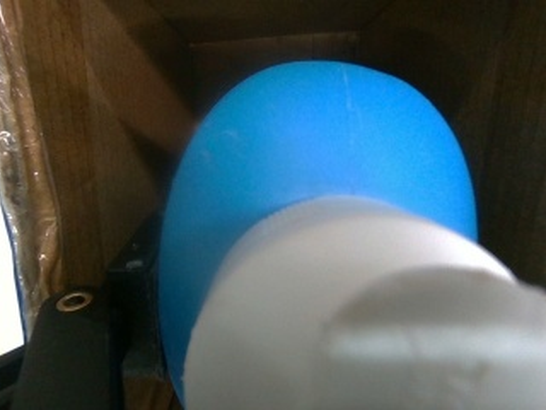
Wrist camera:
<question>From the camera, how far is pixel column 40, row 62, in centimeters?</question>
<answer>About 6.1 cm.</answer>
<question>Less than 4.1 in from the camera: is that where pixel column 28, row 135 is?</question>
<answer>Yes</answer>
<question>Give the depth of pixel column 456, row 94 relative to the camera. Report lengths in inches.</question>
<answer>Roughly 3.9 in from the viewpoint.</answer>
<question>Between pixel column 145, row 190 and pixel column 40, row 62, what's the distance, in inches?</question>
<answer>About 2.0 in, straight-line.</answer>
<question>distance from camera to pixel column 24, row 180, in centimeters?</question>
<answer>The depth is 5.9 cm.</answer>
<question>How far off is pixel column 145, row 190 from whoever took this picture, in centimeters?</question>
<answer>Estimated at 10.7 cm.</answer>
